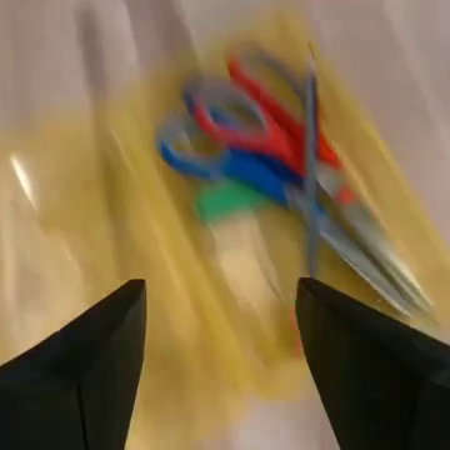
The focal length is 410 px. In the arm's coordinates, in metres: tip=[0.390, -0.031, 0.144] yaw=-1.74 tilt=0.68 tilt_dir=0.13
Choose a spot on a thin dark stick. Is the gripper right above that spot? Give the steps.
Thin dark stick: at (311, 164)
Going straight down, the gripper lands at: (263, 322)
Offset right in the image ≈ 0.036 m
Offset up in the image ≈ 0.095 m
Image right, in the arm's axes = (cos(yaw), sin(yaw)) = (cos(-1.74), sin(-1.74)) = (-0.168, -0.986)
Image up, in the arm's axes = (-sin(yaw), cos(yaw)) = (0.986, -0.168)
Move = offset right · image right + offset up · image up = 0.036 · (-0.168, -0.986) + 0.095 · (0.986, -0.168) = (0.088, -0.051) m
Goal = tip + move = (0.390, -0.031) + (0.088, -0.051) = (0.478, -0.082) m
Length of the move = √(0.088² + (-0.051)²) = 0.102 m
Lined up (within 0.02 m)? 0.102 ≥ 0.02, so no
